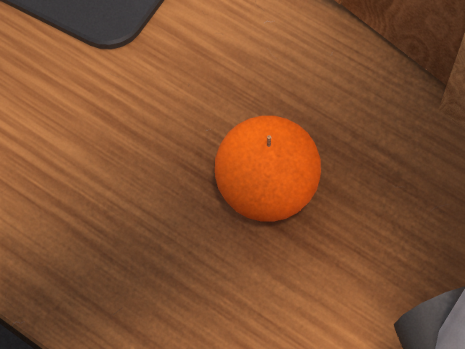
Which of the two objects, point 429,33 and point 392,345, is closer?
point 392,345

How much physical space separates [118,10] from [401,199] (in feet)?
0.81

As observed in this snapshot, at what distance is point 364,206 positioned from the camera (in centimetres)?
66.0

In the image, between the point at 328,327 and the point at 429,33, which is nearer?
the point at 328,327

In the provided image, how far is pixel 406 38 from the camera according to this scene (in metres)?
0.69

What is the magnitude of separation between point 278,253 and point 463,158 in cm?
14.5

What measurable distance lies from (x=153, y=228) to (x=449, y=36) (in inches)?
9.13

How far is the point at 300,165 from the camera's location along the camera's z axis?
0.61m

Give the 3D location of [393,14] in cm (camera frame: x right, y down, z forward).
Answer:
(11.1, -11.0, 68.1)

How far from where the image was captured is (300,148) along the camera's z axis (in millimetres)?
614

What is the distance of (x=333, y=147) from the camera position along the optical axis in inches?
26.78

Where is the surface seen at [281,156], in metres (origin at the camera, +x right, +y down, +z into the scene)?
(0.030, -0.011, 0.608)

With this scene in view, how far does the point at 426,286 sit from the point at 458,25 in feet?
0.55

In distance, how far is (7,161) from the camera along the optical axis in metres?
0.68

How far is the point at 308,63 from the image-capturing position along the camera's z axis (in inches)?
27.99

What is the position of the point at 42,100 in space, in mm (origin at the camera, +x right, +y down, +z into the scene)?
(-134, -52, 699)

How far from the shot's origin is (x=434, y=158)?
2.216 ft

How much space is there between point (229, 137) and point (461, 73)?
15.7cm

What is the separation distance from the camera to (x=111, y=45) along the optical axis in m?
0.71

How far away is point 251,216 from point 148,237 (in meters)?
0.07

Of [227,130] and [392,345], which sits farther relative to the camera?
[227,130]
